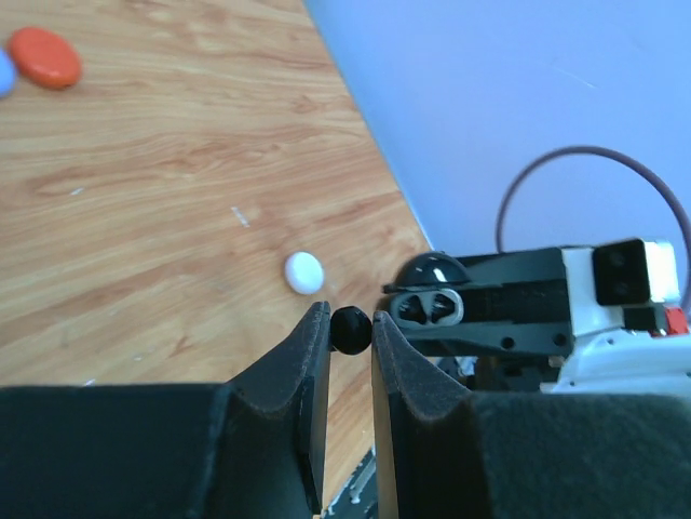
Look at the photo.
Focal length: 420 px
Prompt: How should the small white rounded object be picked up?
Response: Grip it gently by its opposite sides.

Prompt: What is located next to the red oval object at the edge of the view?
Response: A blue rounded object.

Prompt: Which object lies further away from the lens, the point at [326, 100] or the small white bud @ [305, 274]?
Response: Looks like the point at [326, 100].

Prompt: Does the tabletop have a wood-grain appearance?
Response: Yes, it does.

